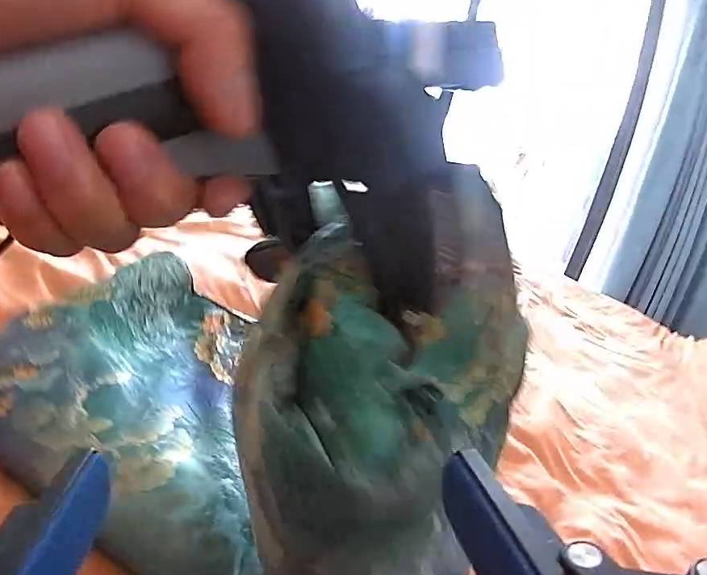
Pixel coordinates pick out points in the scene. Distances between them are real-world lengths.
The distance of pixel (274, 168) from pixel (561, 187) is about 2.82 m.
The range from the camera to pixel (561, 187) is 2.62 m.
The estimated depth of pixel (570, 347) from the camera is 0.94 m.
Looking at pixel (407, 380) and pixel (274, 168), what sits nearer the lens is pixel (274, 168).
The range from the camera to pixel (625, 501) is 0.48 m.
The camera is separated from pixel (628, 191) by 2.16 m.
